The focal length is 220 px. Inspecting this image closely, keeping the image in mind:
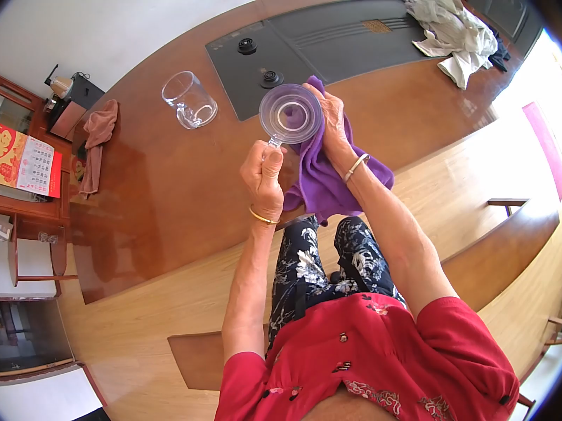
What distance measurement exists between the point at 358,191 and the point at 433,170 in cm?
98.1

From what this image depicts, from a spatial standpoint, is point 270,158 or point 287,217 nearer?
point 270,158

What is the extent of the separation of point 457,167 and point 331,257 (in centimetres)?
89.1

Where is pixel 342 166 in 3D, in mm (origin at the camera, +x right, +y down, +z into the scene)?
(95, -67, 323)

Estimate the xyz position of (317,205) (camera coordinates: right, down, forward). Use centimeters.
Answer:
(5.7, -0.8, 34.3)

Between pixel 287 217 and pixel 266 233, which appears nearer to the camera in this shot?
pixel 266 233

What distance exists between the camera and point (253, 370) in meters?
0.245

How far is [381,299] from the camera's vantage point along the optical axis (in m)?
0.366

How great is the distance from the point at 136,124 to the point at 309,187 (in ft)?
1.840

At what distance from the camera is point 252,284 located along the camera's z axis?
0.331 meters

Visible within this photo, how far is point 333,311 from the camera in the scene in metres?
0.362

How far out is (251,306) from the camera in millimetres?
330

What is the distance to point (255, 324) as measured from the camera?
1.107 ft

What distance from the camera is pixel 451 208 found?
882mm

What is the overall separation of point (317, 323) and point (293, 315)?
0.119 meters

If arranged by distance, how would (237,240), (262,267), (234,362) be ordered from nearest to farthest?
1. (234,362)
2. (262,267)
3. (237,240)

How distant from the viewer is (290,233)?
24.43 inches

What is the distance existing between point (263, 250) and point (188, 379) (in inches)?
27.16

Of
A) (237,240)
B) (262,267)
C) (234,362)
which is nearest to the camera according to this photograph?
(234,362)

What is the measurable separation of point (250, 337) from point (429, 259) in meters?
0.291

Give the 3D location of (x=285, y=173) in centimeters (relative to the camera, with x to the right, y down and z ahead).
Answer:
(0.9, -7.7, 45.3)

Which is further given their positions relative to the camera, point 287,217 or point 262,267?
point 287,217

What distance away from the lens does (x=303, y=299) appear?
48.3 centimetres
